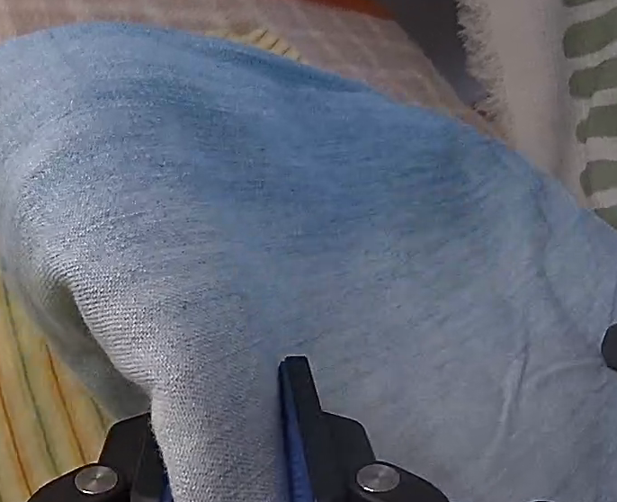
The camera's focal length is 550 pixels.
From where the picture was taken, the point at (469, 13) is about 502 millimeters away.
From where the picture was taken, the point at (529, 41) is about 477 millimeters away.
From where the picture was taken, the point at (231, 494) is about 83 millimeters away.
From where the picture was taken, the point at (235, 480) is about 84 millimeters away.
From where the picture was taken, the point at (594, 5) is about 431 millimeters away.
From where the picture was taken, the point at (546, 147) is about 492 millimeters away.
